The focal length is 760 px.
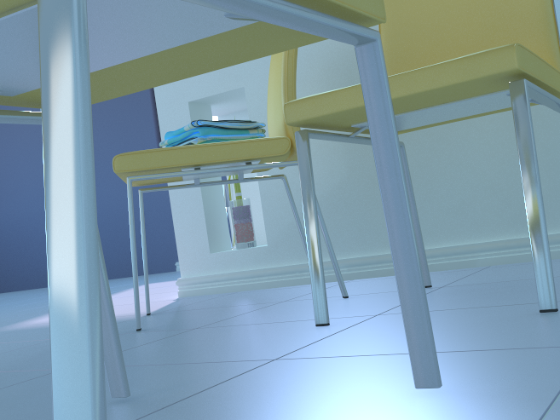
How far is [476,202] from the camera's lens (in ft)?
6.50

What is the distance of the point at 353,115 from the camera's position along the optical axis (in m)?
1.25

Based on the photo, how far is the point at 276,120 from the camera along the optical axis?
1.89 meters

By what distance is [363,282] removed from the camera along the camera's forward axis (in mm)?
2018

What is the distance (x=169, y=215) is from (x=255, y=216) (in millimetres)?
2601

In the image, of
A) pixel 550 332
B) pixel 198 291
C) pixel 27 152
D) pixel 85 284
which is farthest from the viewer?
pixel 27 152

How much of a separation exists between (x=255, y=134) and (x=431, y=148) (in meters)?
0.53

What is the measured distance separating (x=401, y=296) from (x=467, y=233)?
1366mm

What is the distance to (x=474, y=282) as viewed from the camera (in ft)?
5.28

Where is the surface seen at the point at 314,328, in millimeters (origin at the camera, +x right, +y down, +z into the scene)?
(57, 195, 1242)

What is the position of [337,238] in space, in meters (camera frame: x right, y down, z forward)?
(0.17, 0.08, 2.18)

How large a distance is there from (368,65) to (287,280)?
5.31 ft

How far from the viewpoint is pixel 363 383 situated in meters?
0.77

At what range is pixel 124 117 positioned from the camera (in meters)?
5.40

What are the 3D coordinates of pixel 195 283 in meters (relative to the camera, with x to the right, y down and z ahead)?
(-0.27, 0.24, 2.42)

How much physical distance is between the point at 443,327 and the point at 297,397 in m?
0.38

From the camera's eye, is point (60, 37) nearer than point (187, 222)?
Yes

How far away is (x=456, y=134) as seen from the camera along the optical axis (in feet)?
6.56

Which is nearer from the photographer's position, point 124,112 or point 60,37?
point 60,37

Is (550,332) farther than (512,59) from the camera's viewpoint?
No

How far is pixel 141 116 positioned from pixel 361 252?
3.48 meters

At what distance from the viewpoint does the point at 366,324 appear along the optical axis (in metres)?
1.20

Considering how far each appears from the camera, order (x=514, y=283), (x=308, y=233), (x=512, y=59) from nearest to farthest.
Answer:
1. (x=512, y=59)
2. (x=308, y=233)
3. (x=514, y=283)
